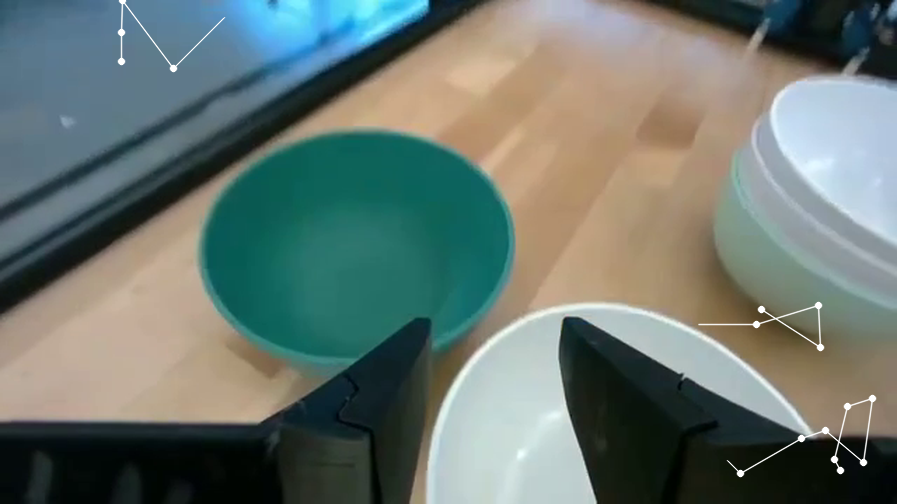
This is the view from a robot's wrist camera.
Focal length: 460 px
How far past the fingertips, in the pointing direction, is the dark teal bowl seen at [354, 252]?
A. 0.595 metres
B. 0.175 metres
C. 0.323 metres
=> B
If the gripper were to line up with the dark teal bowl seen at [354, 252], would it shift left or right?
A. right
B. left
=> B
